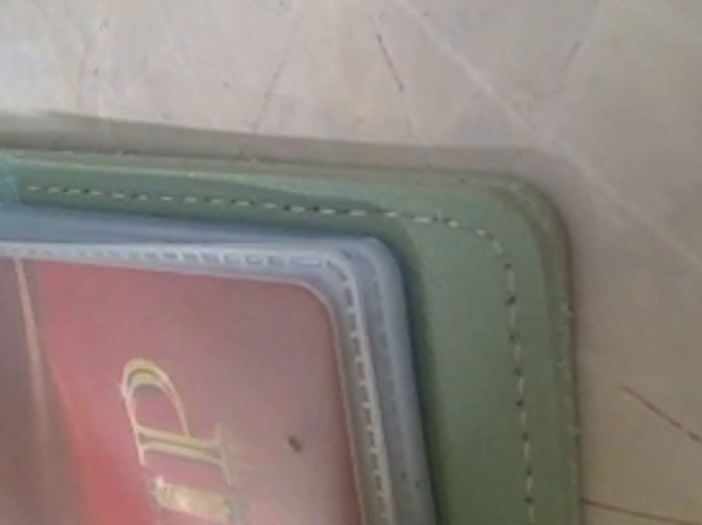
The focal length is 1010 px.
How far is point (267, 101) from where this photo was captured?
0.276 feet

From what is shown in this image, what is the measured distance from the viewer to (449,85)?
7.3 centimetres

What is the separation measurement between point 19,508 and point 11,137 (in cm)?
4.0

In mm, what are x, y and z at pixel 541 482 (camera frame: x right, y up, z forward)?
(15, -17, 77)

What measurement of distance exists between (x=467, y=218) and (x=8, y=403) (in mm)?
55

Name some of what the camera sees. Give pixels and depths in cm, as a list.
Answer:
- red credit card (203,457): 9.0 cm

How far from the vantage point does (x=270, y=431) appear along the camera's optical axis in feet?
0.28

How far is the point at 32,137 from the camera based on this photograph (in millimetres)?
106

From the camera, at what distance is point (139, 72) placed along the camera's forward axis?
0.302 feet

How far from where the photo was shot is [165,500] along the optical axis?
9.5 centimetres

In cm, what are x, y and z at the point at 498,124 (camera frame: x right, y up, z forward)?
(1.0, 1.0, 7.2)

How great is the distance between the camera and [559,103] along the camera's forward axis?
68 mm

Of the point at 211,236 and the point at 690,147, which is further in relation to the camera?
the point at 211,236

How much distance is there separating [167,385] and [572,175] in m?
0.04

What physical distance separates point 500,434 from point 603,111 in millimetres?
26

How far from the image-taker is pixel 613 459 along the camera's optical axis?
76 mm

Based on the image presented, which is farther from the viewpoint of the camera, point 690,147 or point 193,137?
point 193,137
